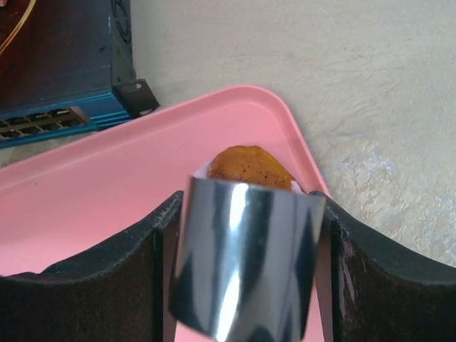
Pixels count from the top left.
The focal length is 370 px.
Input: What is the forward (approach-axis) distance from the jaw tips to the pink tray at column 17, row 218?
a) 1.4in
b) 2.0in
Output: a) 1.4in
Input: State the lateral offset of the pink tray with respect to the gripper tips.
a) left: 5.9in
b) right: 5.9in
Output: a) left: 5.9in
